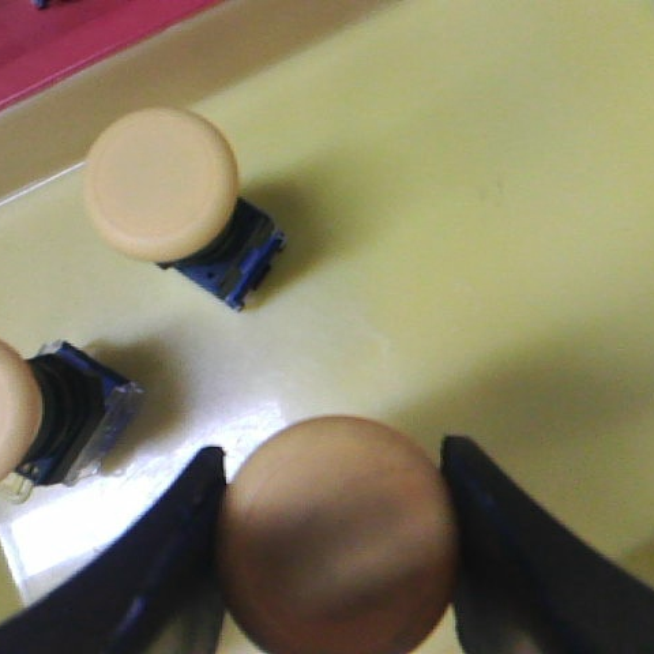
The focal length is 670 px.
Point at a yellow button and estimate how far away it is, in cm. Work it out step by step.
Position in the image: (160, 166)
Edges: (161, 109), (161, 262)
Apparent size = 262 - 109 = 153 px
Physical size: about 3.9 cm
Depth = focal length * physical size / apparent size = 670 * 3.9 / 153 = 17.1 cm
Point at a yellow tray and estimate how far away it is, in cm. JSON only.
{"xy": [519, 198], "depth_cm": 23.8}
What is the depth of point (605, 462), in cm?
22.0
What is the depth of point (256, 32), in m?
0.237
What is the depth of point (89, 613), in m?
0.069
